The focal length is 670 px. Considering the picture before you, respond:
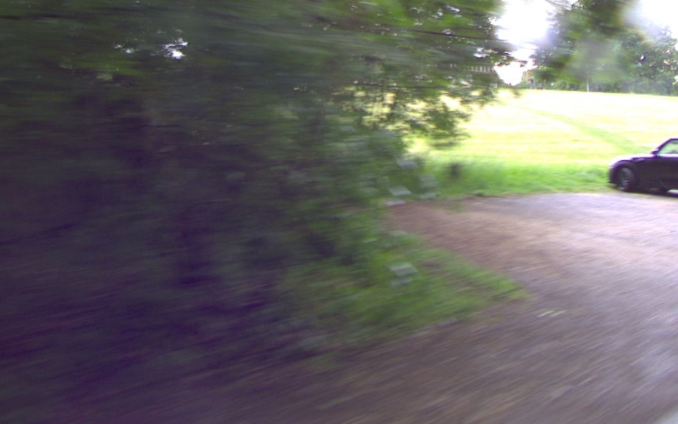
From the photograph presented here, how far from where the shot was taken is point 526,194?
50.9 ft

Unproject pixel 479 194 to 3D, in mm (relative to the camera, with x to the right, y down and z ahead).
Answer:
(2996, -412, 14941)

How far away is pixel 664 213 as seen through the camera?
43.2 ft

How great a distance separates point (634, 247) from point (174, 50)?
6.73 metres

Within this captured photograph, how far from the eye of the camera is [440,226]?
34.2 ft

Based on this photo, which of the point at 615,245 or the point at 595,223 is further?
the point at 595,223

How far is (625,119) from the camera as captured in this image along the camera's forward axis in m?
42.5

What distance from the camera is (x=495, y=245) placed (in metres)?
9.44

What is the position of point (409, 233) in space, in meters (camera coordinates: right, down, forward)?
(0.95, 0.27, 9.62)

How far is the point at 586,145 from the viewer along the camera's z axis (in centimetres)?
2931

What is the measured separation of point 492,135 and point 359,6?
87.9 ft

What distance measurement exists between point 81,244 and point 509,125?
31.2 meters

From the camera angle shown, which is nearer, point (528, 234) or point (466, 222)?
point (528, 234)

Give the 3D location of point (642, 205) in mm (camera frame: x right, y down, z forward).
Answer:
(6021, -191, 14194)

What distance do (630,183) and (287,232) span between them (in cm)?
1206

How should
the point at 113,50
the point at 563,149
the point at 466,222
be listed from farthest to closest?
the point at 563,149
the point at 466,222
the point at 113,50

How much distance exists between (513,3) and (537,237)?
3354 mm

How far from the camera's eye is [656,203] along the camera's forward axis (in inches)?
574

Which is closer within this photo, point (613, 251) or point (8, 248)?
point (8, 248)

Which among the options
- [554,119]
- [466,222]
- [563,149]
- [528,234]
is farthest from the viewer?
[554,119]

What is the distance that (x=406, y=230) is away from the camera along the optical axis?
10067 mm

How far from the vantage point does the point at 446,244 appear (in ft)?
31.0

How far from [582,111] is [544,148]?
23.0 metres
